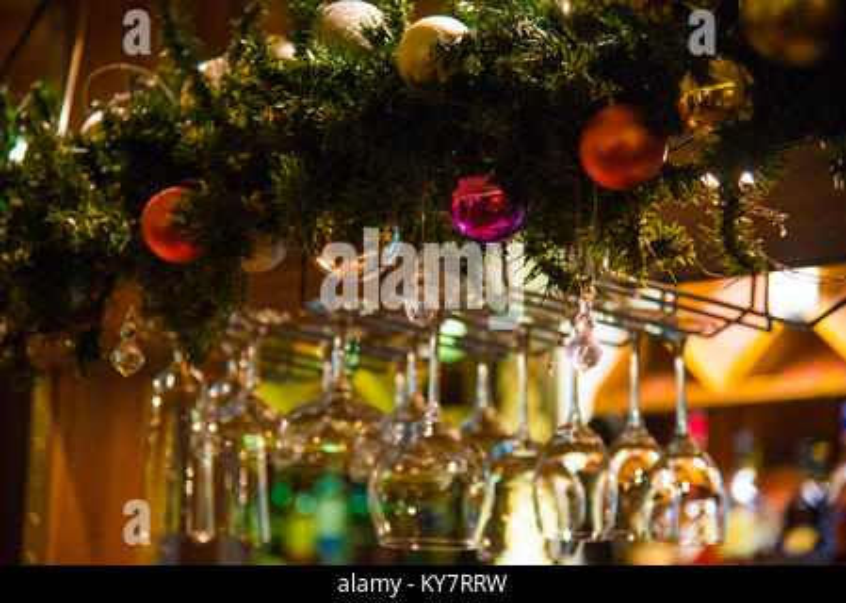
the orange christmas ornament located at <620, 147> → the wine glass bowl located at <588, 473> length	0.40 m
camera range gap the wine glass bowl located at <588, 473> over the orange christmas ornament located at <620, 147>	0.30 m
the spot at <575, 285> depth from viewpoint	1.54 m
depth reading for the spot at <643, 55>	1.40 m
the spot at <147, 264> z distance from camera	1.81 m
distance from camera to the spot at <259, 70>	1.60 m
